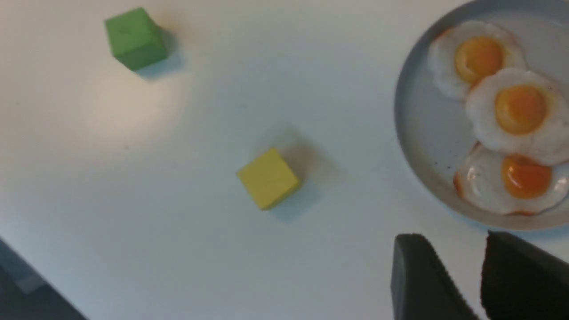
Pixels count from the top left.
Q: In this image, is the yellow block at (x=268, y=178) narrower than 70 millimetres? True or false?
A: true
Q: Say the depth of the green block at (x=135, y=37).
A: 326 millimetres
Q: how far away is the yellow block at (x=268, y=178) from the camera in this shot
A: 301 millimetres
